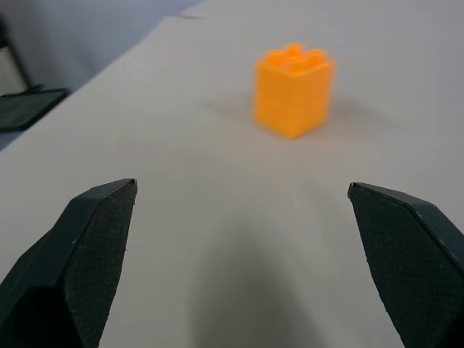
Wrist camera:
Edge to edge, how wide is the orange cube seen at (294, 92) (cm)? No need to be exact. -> 5cm
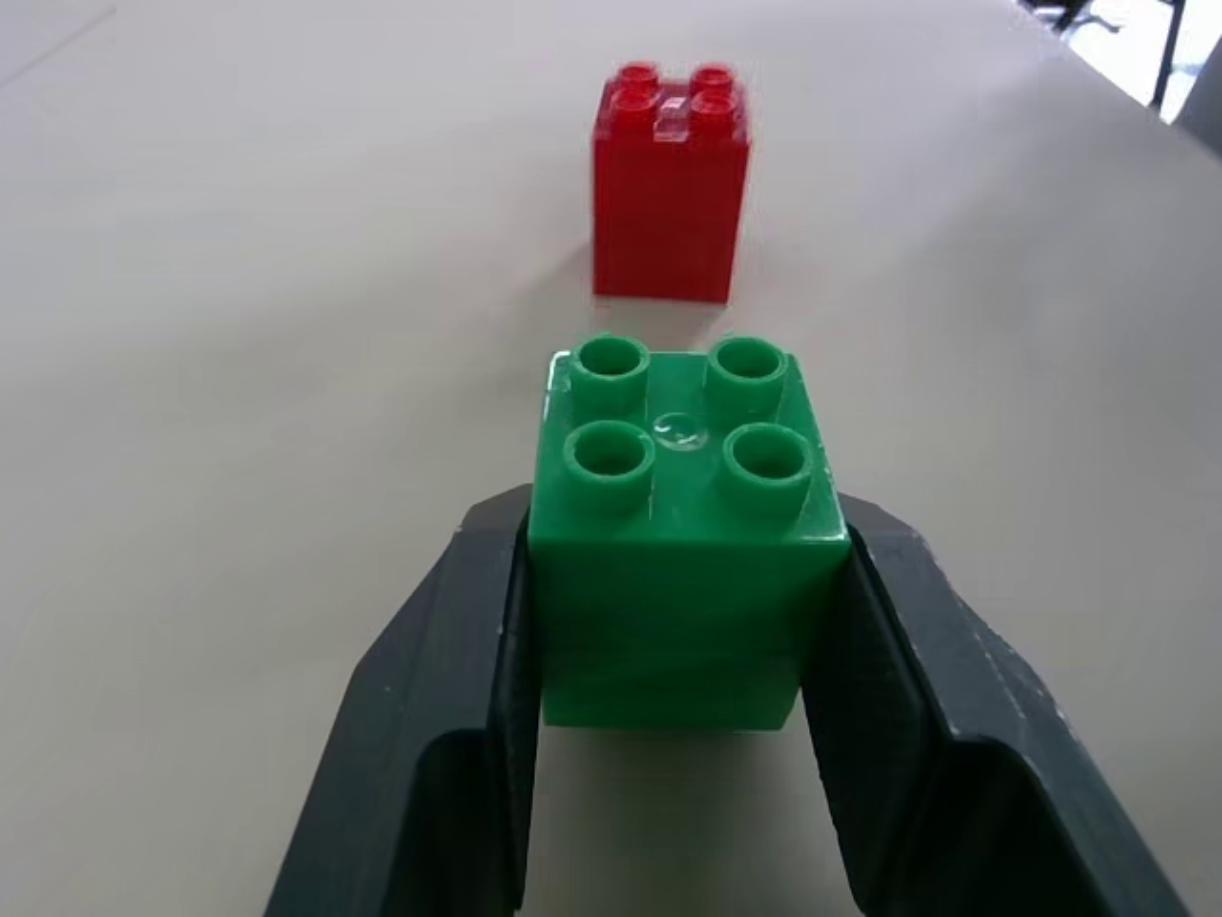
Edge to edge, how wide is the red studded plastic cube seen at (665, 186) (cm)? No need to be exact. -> 3cm
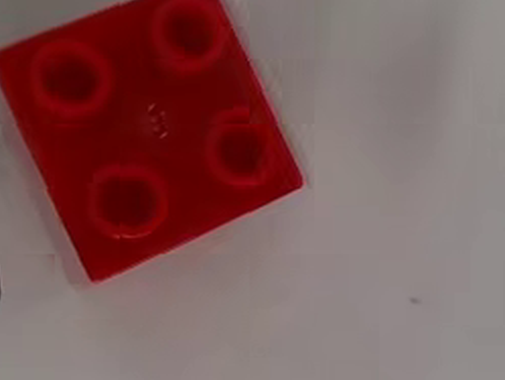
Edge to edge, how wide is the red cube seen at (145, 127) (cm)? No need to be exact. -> 4cm
